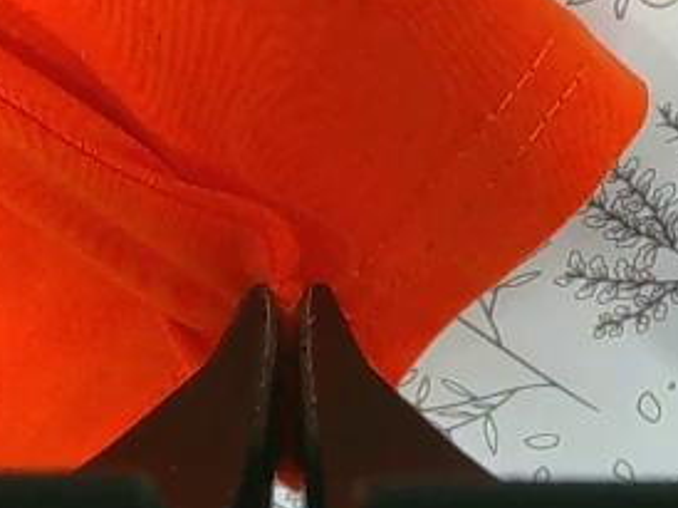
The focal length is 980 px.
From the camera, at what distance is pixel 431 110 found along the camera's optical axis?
0.497 feet

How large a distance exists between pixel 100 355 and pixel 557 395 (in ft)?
0.274

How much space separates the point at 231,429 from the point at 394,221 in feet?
0.244

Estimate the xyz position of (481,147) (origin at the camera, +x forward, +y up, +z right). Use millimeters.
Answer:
(154, 17, 22)

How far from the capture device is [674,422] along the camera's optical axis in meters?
0.187

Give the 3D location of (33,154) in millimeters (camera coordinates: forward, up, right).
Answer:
(149, 15, -48)

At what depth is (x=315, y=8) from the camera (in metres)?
0.145

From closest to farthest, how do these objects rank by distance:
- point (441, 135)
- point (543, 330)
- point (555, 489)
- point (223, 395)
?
point (555, 489) → point (223, 395) → point (441, 135) → point (543, 330)

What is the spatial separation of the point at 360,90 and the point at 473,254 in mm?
33

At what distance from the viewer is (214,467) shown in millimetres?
81

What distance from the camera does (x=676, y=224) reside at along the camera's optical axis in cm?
16.8

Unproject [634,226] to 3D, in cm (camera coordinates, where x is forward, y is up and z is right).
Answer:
(16.8, 0.5, 5.0)

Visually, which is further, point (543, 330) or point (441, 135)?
point (543, 330)

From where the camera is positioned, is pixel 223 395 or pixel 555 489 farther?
pixel 223 395

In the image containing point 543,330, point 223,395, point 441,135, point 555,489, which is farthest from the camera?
point 543,330

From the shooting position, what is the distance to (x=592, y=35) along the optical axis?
0.492 ft

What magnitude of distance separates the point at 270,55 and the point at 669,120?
0.066 meters

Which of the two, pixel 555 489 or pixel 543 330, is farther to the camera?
pixel 543 330

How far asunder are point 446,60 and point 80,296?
0.241 ft

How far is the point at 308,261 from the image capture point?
0.161 metres

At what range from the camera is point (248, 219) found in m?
0.155

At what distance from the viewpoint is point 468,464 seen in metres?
0.086

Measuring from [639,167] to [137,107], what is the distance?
0.083 metres
